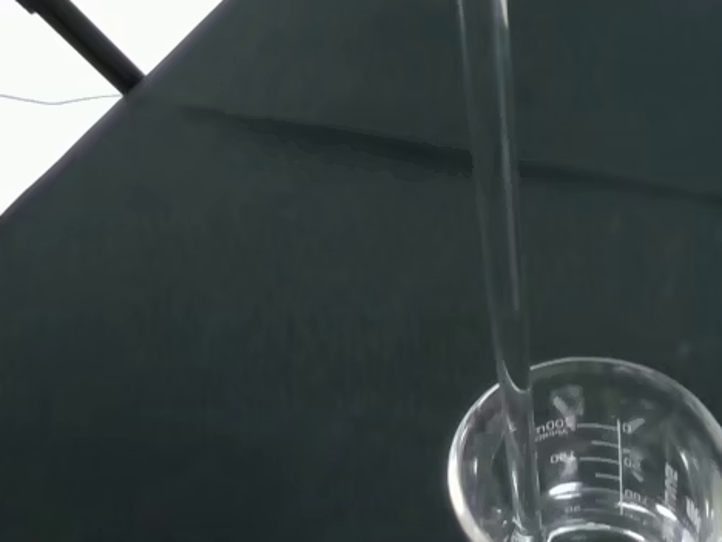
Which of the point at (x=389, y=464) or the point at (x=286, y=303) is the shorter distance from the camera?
The point at (x=389, y=464)
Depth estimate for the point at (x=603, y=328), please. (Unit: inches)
15.2 inches
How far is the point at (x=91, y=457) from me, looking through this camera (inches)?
15.4 inches
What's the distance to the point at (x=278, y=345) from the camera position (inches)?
16.3 inches
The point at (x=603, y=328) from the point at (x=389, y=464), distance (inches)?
4.1 inches
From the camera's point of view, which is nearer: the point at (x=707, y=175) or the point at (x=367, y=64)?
The point at (x=707, y=175)
